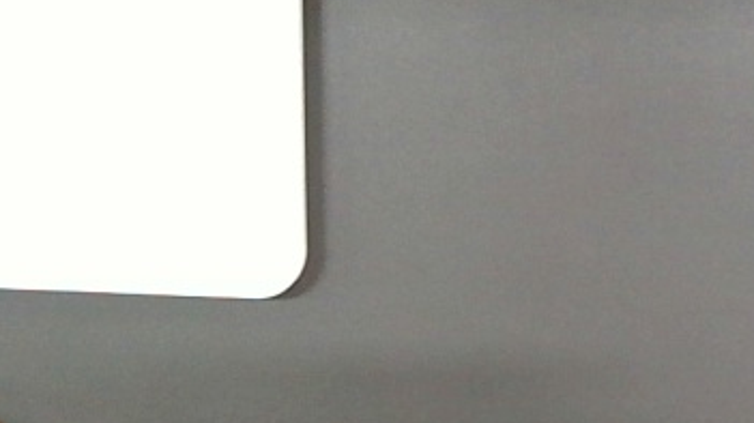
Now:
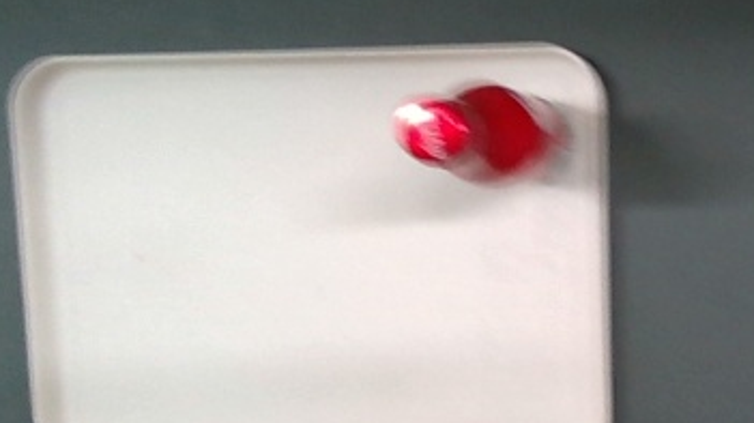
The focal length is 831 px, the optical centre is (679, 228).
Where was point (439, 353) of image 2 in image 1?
[149, 182]
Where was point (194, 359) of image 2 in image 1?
out of view
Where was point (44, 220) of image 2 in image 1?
out of view
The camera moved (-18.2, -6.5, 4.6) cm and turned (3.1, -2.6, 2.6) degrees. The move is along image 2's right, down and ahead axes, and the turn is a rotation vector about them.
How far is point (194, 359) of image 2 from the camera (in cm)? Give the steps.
In image 1: out of view, so can't triangulate
Estimated depth ≈ 53.0 cm
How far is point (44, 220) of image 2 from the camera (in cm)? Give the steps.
In image 1: out of view, so can't triangulate
Estimated depth ≈ 52.6 cm
